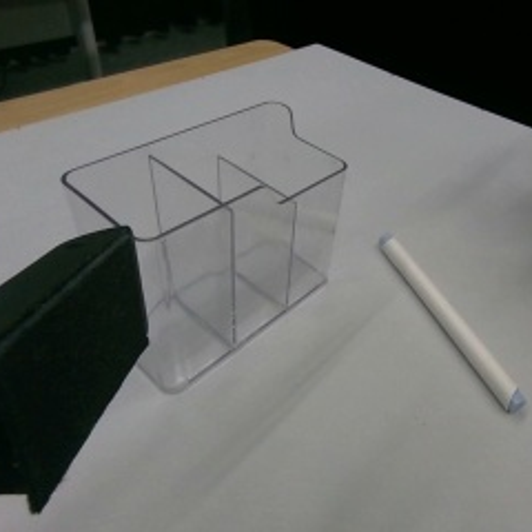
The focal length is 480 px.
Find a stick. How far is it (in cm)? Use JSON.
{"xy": [451, 322], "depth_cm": 29.2}
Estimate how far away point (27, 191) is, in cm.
35.5
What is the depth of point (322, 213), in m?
0.266
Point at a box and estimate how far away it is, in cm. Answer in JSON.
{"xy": [209, 238], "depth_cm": 20.2}
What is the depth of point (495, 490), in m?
0.226
